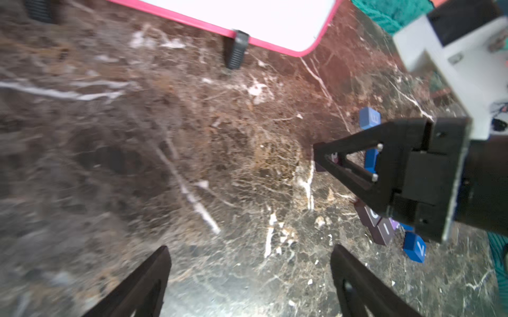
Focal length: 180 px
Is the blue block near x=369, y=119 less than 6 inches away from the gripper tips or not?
Nope
